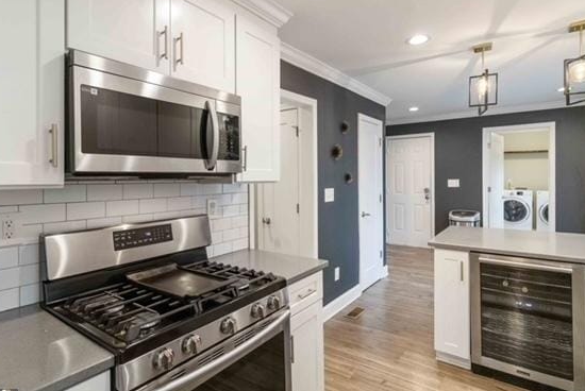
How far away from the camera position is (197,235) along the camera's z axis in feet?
6.17

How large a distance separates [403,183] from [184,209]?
5317mm

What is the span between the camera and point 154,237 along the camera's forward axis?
1680 mm

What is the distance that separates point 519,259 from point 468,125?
4.09 m

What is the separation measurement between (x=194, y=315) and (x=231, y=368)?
30 centimetres

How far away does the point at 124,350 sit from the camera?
98cm

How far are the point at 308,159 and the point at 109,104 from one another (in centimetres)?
209

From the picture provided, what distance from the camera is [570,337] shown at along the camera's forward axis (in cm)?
208

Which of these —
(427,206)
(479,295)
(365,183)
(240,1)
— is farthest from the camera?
(427,206)

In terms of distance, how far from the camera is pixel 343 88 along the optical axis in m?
3.58

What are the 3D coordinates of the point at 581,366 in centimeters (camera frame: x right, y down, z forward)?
(177, 104, 205)

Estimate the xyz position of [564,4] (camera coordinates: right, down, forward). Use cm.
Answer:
(169, -119, 199)

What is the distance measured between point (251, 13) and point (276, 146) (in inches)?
31.0

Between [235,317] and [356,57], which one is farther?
[356,57]

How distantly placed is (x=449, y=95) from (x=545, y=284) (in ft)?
9.79

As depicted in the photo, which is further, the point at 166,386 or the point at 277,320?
the point at 277,320

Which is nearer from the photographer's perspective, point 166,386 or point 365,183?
point 166,386

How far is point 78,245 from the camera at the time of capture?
1.38m

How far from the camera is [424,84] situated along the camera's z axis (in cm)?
382

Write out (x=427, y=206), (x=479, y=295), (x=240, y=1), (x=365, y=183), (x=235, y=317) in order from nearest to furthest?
(x=235, y=317) < (x=240, y=1) < (x=479, y=295) < (x=365, y=183) < (x=427, y=206)

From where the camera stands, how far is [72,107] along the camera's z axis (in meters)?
1.11

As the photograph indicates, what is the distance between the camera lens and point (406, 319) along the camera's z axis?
10.8 ft

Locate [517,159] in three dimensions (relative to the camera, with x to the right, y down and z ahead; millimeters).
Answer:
(5223, -838, 7589)
